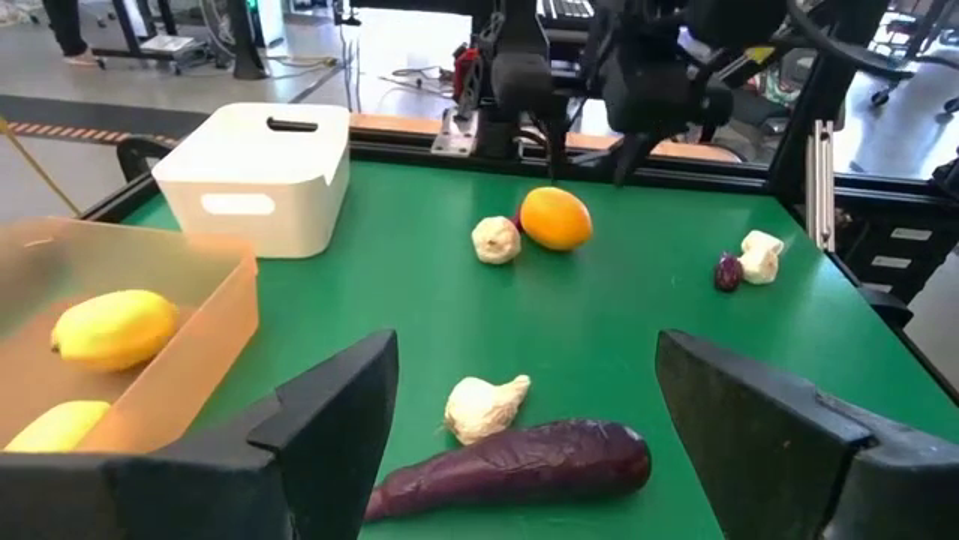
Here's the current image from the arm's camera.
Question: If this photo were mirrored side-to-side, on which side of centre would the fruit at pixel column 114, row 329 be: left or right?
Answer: right

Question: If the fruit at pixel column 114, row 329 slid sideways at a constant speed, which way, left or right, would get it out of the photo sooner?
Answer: left

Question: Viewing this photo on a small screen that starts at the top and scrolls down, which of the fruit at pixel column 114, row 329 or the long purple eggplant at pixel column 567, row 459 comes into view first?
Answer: the fruit

